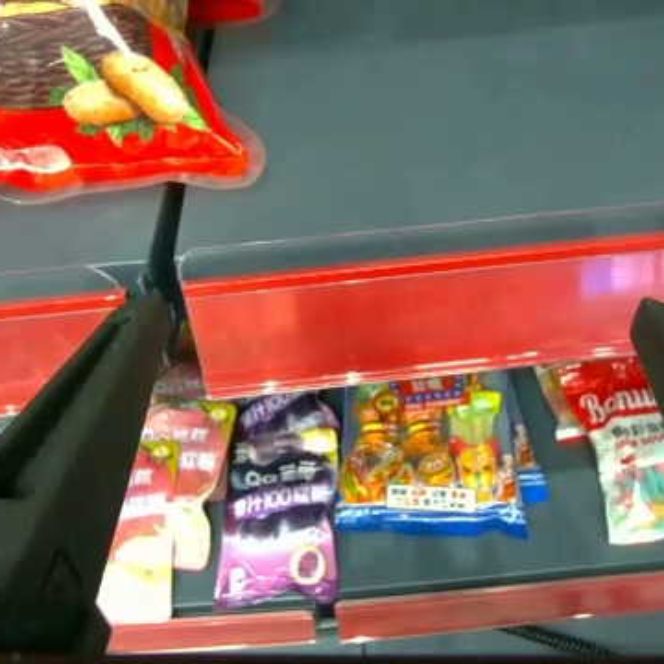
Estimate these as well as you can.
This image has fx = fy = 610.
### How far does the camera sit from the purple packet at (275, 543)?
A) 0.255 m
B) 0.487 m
B

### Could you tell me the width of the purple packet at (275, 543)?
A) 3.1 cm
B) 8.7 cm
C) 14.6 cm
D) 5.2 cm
B

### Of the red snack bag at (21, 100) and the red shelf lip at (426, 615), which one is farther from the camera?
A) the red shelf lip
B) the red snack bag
A

